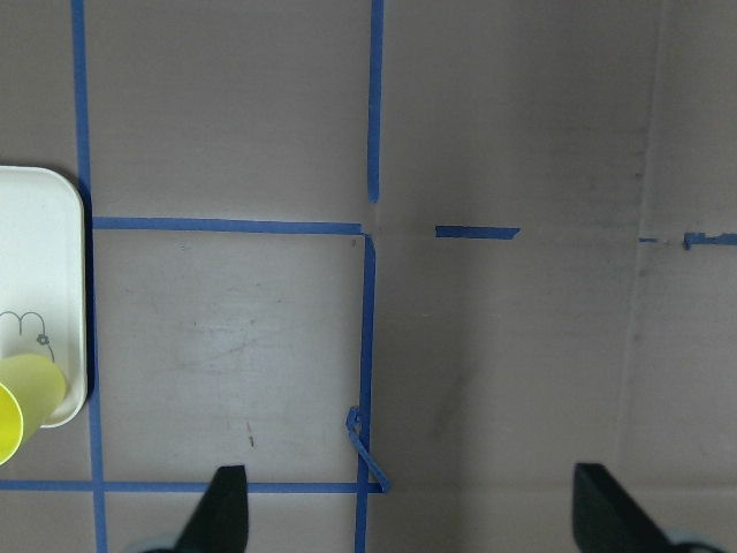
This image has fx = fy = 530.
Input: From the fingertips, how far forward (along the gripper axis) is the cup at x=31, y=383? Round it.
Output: 25 centimeters.
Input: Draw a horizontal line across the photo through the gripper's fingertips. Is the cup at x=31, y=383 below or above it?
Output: Above.
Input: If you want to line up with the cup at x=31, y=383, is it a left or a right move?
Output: Left.
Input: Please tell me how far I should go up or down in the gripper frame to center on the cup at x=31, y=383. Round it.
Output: Down by 5 centimeters.
